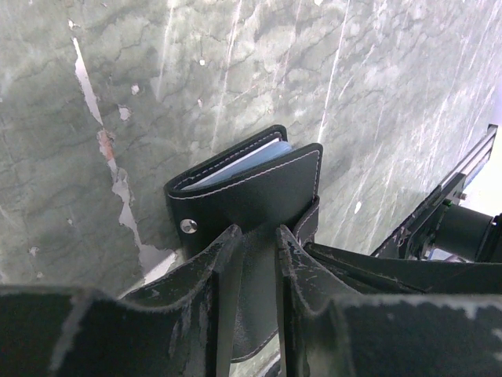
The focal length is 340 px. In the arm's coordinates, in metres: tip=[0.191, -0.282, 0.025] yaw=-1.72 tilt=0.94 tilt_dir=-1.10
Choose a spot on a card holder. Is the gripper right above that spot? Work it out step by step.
Card holder: pixel (265, 198)
Spot straight below the gripper: (247, 226)
Error right in the image ≈ 0.011 m
Error up in the image ≈ 0.011 m
Image right, in the arm's axes = (cos(yaw), sin(yaw)) = (cos(-1.72), sin(-1.72)) = (-0.149, -0.989)
Image up, in the arm's axes = (-sin(yaw), cos(yaw)) = (0.989, -0.149)
Move = error right * image right + error up * image up = 0.011 * (-0.149, -0.989) + 0.011 * (0.989, -0.149) = (0.009, -0.013) m
Target = tip + move = (0.191, -0.282) + (0.009, -0.013) = (0.200, -0.295) m
Distance to move = sqrt(0.009^2 + (-0.013)^2) = 0.016 m
Lined up (within 0.02 m)? 0.016 < 0.02, so yes
